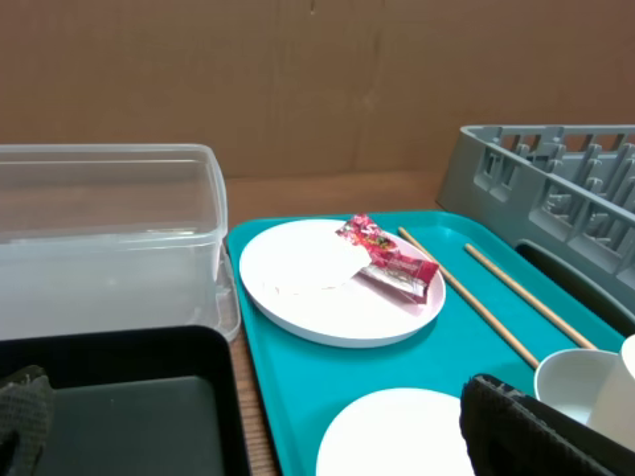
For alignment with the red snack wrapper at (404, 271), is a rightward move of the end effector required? yes
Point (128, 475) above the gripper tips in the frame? No.
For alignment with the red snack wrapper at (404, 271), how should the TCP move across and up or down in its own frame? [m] Go 0.126 m right and 0.118 m down.
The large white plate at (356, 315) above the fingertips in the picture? Yes.
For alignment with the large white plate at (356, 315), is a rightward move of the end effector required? yes
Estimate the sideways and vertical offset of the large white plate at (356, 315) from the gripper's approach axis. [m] You'd move 0.084 m right and 0.149 m down.
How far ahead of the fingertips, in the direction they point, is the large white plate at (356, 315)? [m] 0.232 m in the pointing direction.
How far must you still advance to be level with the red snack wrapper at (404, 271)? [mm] 252 mm.
